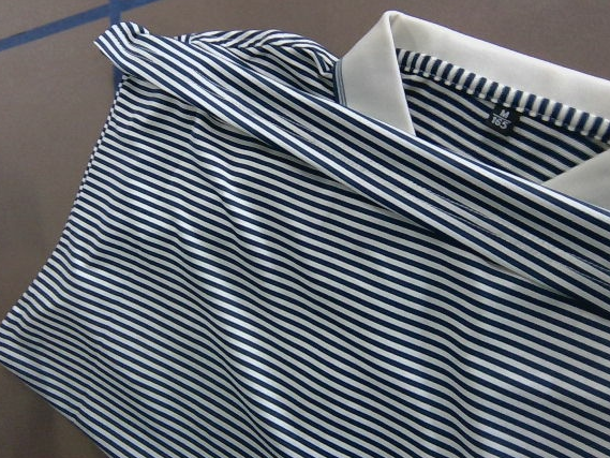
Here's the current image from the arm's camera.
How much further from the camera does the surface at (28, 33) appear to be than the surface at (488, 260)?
13 cm
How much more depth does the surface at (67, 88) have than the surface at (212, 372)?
6 cm
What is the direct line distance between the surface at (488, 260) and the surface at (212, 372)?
18 cm
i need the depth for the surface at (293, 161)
31 cm
